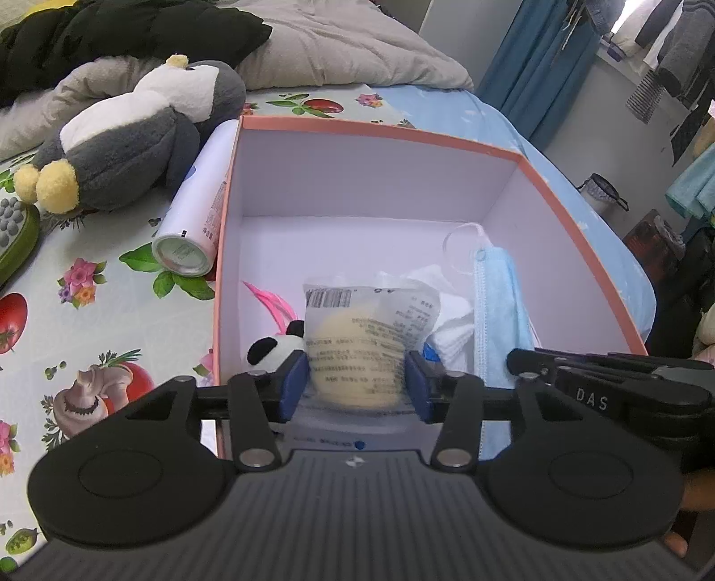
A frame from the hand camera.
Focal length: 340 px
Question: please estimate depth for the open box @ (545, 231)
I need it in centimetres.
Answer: 31.2 centimetres

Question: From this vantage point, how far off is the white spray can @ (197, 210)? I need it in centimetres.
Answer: 26.1 centimetres

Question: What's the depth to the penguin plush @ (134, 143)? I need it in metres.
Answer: 0.240 metres

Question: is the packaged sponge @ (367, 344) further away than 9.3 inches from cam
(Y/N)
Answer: N

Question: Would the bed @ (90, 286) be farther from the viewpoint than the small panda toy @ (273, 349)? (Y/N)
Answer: Y

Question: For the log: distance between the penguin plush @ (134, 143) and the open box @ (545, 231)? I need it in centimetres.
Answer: 41.8 centimetres

